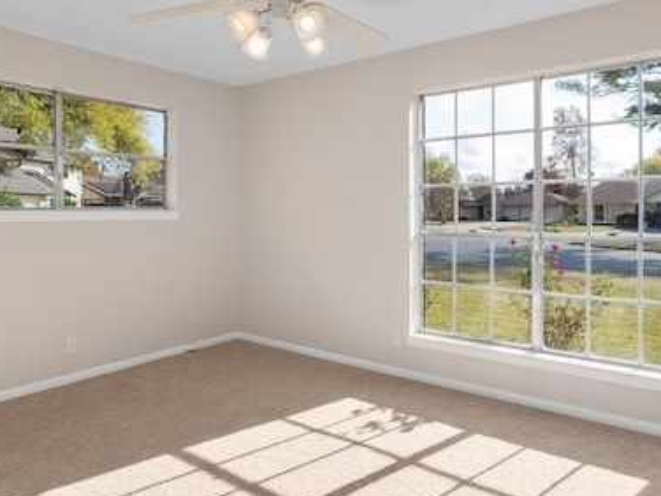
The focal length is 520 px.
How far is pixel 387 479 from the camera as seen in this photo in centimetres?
260

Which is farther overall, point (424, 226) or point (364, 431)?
point (424, 226)

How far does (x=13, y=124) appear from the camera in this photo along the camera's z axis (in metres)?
3.85

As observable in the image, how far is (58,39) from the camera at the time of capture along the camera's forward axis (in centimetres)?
391

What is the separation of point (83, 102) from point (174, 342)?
221 centimetres

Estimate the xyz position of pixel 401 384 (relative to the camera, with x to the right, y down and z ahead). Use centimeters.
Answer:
(56, 104, 399)

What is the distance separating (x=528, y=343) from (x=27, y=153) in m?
3.91

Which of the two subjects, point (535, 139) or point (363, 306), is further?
point (363, 306)

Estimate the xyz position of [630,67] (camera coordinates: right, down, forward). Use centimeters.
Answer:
(188, -113, 311)

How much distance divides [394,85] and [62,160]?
2676mm

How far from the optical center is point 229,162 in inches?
206

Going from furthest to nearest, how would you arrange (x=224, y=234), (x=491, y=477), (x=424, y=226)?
(x=224, y=234) > (x=424, y=226) > (x=491, y=477)

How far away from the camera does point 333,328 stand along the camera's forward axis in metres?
4.63

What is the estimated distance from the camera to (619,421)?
3108 millimetres

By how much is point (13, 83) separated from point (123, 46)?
814 mm

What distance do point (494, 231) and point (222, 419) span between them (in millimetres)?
2279

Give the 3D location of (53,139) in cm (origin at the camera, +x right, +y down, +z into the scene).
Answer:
(-212, -84, 407)

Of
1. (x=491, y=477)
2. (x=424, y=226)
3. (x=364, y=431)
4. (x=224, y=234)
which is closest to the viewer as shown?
(x=491, y=477)

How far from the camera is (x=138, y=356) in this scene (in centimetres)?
460

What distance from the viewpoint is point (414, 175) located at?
13.4 ft

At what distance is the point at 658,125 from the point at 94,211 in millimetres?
4097

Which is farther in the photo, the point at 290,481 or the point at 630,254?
the point at 630,254

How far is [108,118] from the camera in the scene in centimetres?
440
